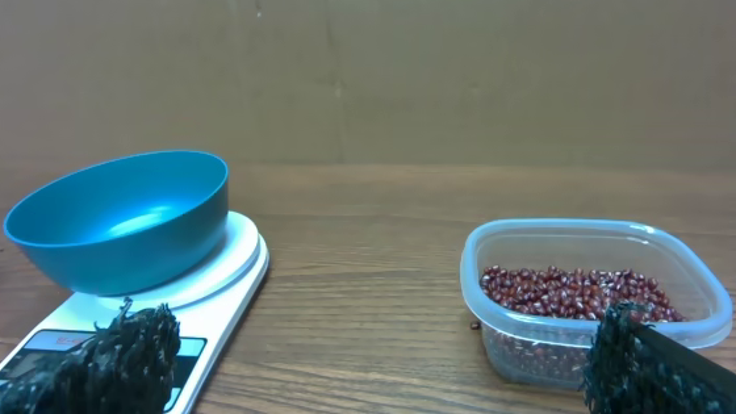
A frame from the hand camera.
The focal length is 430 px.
Moving the blue bowl at (x=111, y=255) the least distance sideways to touch a side border, which border, right or left, would it touch? -> Left
Once the photo is flipped top to bottom, which side of the frame holds the blue bowl at (x=111, y=255), right or left? -> Left
Nudging the white scale at (x=207, y=296) so it sits further from the image's vertical centre line means moving it which way, left or right? -> Left
